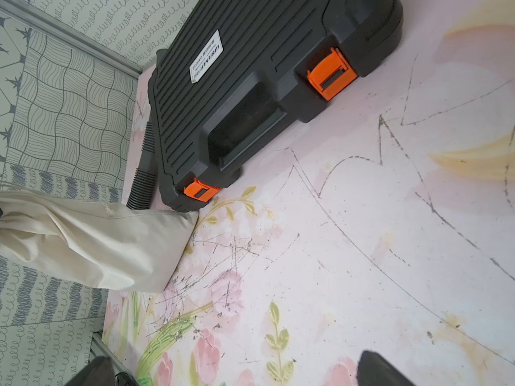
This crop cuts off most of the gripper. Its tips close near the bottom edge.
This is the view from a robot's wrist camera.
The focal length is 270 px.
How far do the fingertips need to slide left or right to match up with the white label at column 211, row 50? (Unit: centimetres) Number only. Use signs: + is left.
3.5
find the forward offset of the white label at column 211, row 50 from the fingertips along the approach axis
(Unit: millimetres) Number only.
378
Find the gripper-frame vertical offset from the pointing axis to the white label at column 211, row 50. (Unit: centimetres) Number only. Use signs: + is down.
-11.9
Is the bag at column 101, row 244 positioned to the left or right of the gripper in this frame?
left
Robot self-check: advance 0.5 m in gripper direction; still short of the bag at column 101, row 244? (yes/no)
No.
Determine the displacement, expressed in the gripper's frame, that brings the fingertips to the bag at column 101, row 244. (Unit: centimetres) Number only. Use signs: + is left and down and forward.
(20.7, 12.9, 28.6)
